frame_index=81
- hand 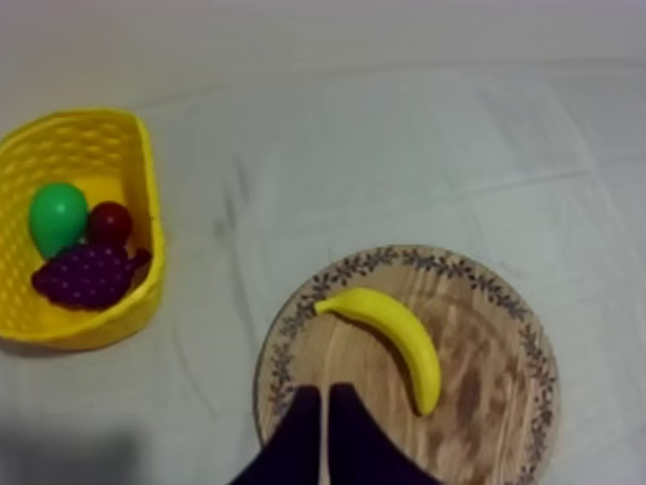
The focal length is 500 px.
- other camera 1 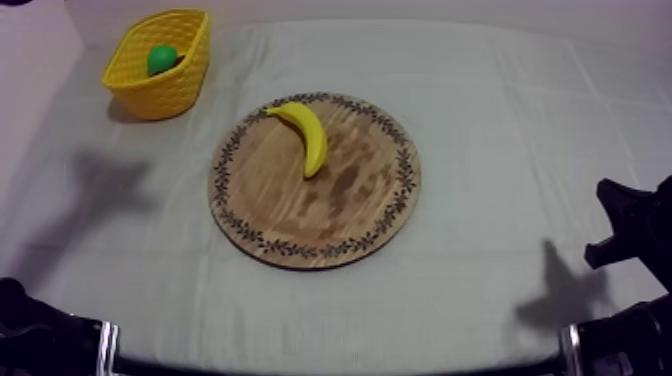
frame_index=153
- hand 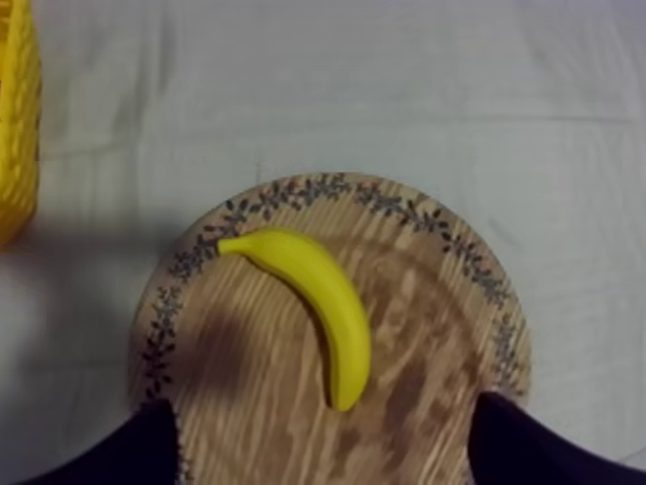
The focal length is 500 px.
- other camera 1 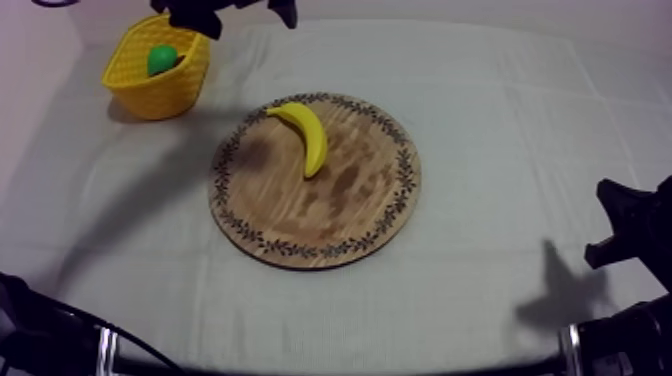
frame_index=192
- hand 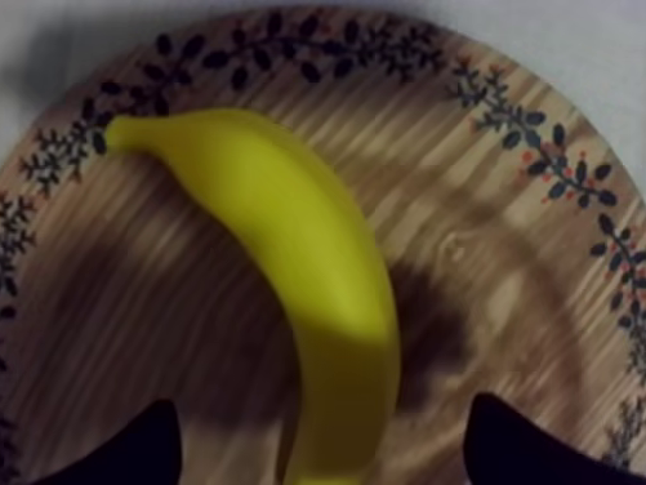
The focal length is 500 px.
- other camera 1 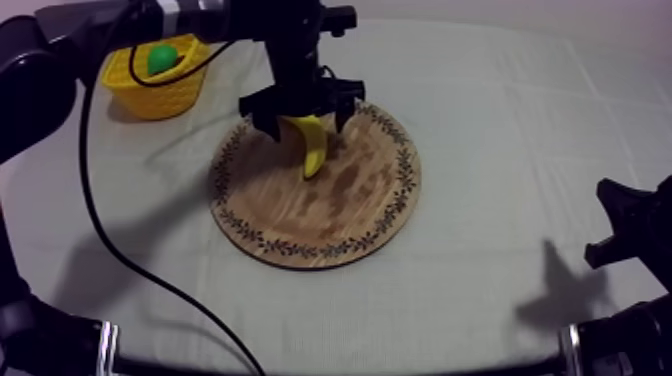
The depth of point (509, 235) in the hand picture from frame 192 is 7.9 inches.
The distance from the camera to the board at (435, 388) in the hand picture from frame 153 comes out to 15.9 inches.
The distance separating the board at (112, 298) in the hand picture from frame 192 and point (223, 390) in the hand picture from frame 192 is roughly 2.4 inches.
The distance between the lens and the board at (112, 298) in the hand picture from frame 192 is 7.8 inches.
